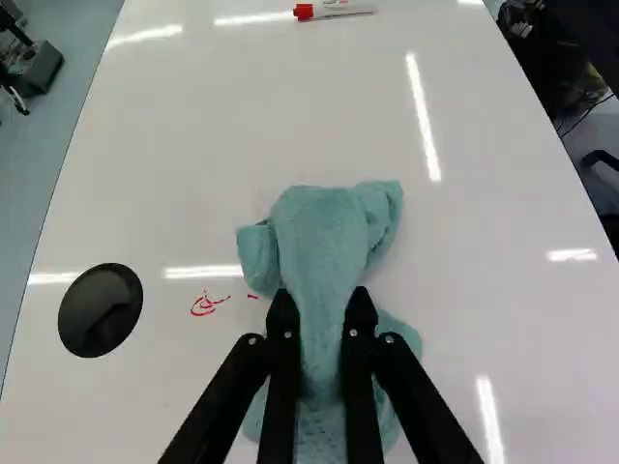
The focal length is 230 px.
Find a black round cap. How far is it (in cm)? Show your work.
Pixel: (100, 309)
Opposite edges: (64, 345), (135, 274)
Size in the image = √((135 - 64)² + (345 - 274)²) = 100 px
Actual size ≈ 9.1 cm
Depth = focal length · actual size / size in the image = 230 · 9.1 / 100 = 20.9 cm
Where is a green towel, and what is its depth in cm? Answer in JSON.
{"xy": [329, 237], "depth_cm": 12.8}
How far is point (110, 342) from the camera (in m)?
0.211
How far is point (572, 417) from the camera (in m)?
0.173
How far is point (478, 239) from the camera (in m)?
0.223
